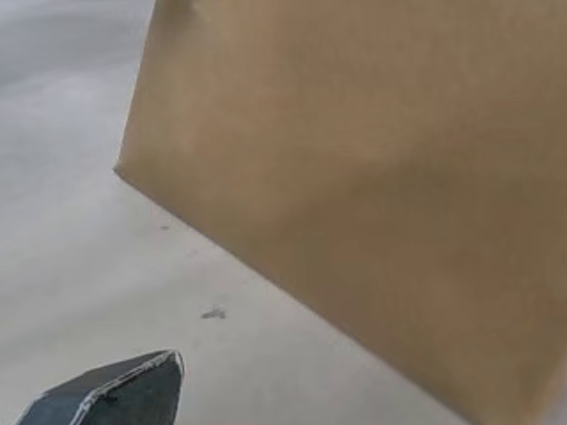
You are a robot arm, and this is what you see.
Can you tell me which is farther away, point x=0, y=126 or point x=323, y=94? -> point x=0, y=126
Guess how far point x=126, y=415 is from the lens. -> about 0.082 meters
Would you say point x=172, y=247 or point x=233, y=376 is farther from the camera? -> point x=172, y=247
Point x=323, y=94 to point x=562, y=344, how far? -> about 0.103 meters
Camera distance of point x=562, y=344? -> about 0.183 meters
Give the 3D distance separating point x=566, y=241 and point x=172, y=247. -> about 0.145 meters
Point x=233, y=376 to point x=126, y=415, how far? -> about 0.141 meters
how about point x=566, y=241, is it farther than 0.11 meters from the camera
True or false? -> true
